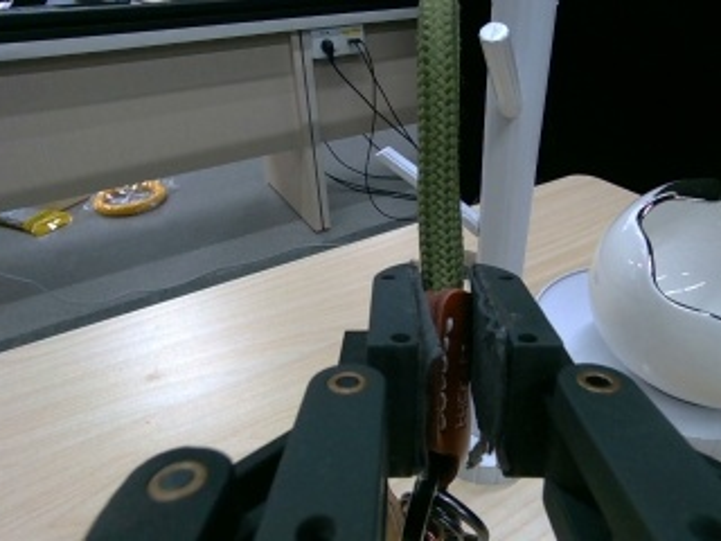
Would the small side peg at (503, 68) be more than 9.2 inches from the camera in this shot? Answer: nope
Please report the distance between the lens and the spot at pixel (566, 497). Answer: 7 centimeters
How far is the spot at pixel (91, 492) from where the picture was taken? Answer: 26 centimeters
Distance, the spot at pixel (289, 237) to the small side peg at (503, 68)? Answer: 149 centimeters
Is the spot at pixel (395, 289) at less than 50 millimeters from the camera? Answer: nope
